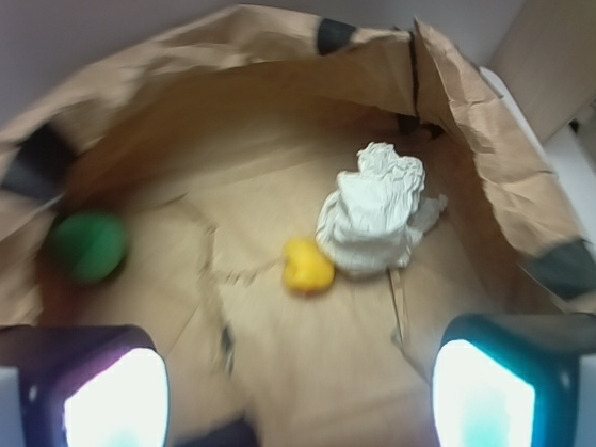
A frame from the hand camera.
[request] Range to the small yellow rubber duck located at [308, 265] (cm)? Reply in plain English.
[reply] The depth of the small yellow rubber duck located at [308, 265] is 19 cm.
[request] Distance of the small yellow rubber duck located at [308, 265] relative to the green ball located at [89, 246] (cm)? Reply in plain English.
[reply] The real-world distance between the green ball located at [89, 246] and the small yellow rubber duck located at [308, 265] is approximately 11 cm.
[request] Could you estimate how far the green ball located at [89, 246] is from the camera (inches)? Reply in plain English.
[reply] From the lens, the green ball located at [89, 246] is about 7 in away.
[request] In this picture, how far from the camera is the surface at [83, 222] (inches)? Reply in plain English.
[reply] Looking through the camera, the surface at [83, 222] is about 7 in away.
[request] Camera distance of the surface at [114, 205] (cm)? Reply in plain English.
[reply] The distance between the lens and the surface at [114, 205] is 20 cm.
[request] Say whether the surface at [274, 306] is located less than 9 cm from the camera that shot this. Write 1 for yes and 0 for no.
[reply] 0
